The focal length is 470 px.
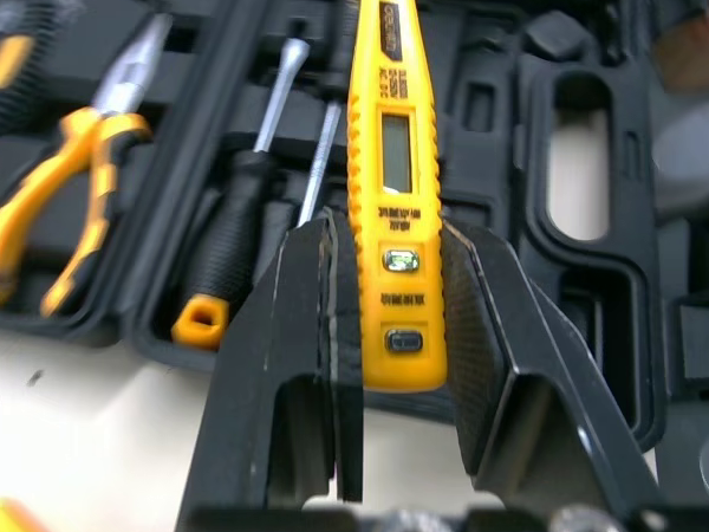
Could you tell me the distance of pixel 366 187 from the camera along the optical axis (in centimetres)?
9.3

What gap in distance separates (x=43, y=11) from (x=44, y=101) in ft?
0.158

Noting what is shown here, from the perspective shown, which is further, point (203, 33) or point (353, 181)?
point (203, 33)

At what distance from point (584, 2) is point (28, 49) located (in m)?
0.252

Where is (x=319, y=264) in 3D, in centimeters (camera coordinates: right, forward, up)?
(-0.5, 7.2, 0.0)

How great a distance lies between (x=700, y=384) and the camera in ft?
0.487

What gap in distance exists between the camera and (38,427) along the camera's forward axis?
0.611 feet

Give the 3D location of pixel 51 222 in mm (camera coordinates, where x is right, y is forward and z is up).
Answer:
(-117, 180, 17)

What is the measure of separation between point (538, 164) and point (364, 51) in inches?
4.04

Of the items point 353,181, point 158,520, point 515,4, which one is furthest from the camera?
point 515,4

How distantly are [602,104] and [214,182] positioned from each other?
6.57 inches

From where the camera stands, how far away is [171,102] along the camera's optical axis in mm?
195

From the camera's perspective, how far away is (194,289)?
0.548ft

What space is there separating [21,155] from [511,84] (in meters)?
0.210

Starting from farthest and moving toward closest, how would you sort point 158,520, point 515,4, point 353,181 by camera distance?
point 515,4, point 158,520, point 353,181

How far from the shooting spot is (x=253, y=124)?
0.193 meters

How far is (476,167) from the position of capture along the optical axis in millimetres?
192

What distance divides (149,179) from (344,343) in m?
0.148

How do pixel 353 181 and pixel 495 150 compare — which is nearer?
pixel 353 181

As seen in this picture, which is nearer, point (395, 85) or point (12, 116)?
point (395, 85)

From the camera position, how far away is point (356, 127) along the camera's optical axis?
9.9 cm

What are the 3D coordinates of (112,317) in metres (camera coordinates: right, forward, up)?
(-0.085, 0.164, -0.018)

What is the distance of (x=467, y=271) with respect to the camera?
71 millimetres
